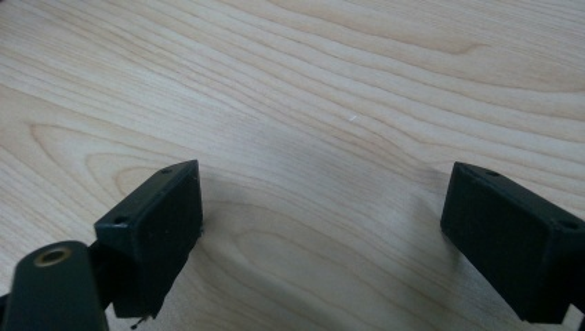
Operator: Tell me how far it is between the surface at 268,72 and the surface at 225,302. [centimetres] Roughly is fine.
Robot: 9 cm
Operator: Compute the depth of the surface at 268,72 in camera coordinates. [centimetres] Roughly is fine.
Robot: 13 cm
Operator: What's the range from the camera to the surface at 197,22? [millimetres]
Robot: 148 mm
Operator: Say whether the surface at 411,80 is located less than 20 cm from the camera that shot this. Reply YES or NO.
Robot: YES
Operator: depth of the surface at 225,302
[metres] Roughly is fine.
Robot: 0.09 m
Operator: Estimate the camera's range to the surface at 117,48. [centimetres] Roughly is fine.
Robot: 14 cm
